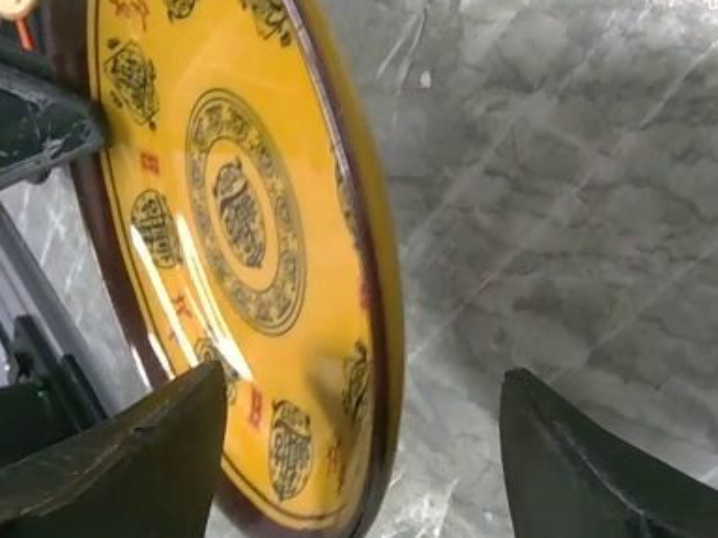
In order to align with the yellow plate at (234,200), should the arm translate left or right?
=> left
Forward gap along the gripper's axis between gripper tips and the yellow plate at (234,200)? Measure in cm. Digits only.
=> 3.7
